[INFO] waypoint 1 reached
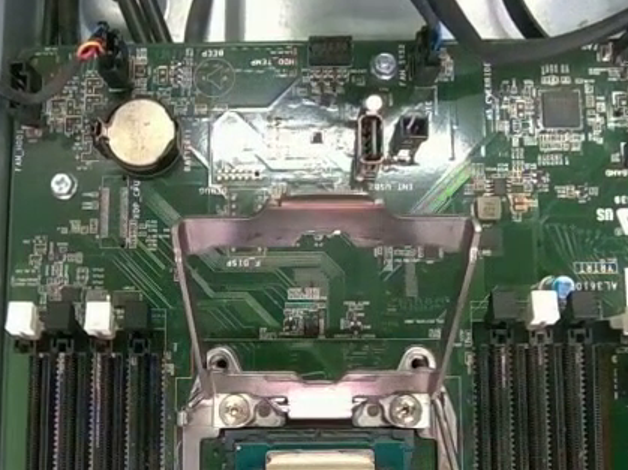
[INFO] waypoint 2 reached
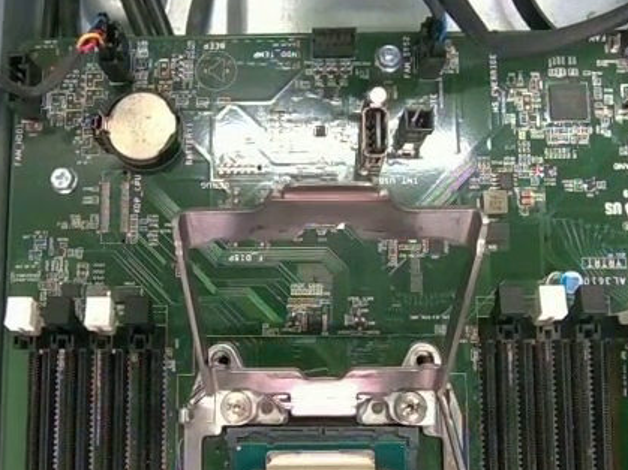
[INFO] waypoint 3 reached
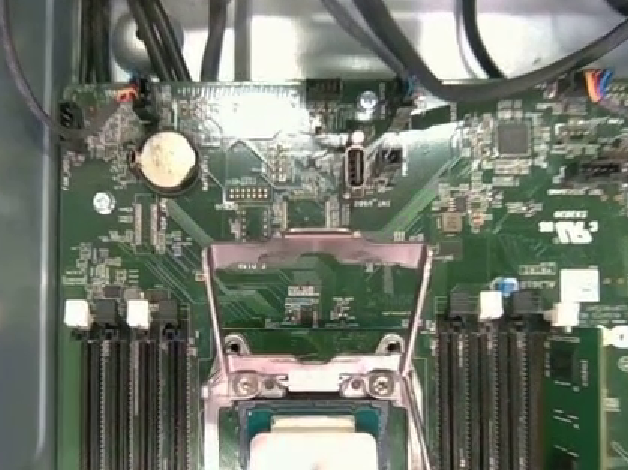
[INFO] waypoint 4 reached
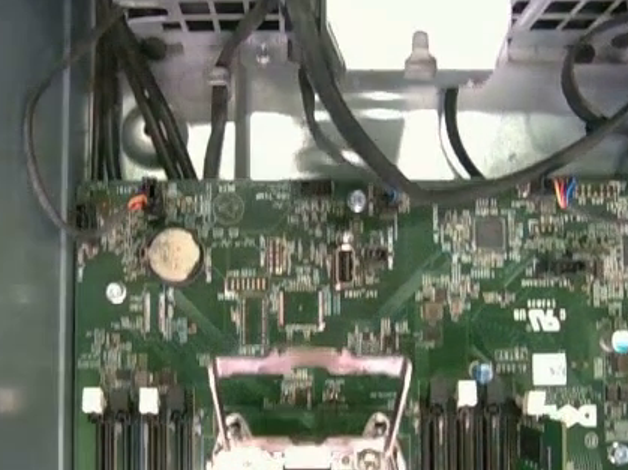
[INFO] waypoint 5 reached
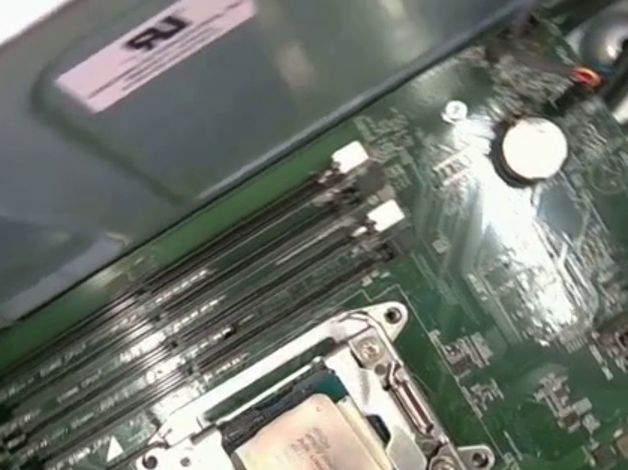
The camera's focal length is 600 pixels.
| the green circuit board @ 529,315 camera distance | 197 millimetres. |
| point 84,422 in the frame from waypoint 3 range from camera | 197 millimetres. |
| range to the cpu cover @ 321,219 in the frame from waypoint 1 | 173 millimetres. |
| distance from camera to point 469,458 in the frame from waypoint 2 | 157 millimetres. |
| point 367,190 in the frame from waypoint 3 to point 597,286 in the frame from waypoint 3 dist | 88 millimetres. |
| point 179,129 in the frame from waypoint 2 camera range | 172 millimetres. |
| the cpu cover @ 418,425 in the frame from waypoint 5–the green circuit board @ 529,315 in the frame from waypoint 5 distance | 52 millimetres. |
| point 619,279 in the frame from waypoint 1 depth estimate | 172 millimetres. |
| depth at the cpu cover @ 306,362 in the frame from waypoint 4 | 226 millimetres. |
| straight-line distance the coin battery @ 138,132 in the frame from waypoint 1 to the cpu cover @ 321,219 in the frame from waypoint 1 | 58 millimetres. |
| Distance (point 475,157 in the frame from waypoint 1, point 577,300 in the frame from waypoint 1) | 51 millimetres. |
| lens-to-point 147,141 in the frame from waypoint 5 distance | 120 millimetres. |
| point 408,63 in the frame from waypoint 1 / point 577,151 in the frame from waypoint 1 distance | 56 millimetres. |
